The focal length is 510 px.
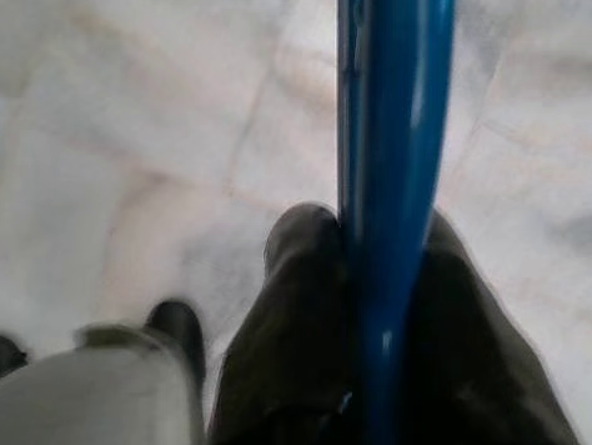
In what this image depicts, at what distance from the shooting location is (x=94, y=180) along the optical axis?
592mm

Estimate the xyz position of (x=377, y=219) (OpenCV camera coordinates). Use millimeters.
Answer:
(10, 0, 61)

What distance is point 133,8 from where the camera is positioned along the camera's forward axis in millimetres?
602

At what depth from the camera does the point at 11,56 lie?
0.59 m

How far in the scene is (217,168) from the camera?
59.8 centimetres

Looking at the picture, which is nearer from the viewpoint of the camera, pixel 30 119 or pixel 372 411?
pixel 372 411

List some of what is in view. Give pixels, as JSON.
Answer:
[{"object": "blue hanger", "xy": [392, 125]}]

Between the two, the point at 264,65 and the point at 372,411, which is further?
the point at 264,65

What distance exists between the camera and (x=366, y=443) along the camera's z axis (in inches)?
2.42

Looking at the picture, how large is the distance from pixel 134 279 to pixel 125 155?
14.5 centimetres

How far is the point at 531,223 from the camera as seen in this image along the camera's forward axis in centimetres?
62.5

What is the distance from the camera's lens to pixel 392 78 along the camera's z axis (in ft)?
0.19

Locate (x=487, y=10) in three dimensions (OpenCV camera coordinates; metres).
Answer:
(0.239, -0.264, 0.630)

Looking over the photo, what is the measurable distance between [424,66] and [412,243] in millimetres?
21

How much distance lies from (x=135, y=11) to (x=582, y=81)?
0.56m

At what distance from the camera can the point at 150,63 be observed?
600 mm

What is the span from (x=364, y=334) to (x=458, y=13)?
25.89 inches
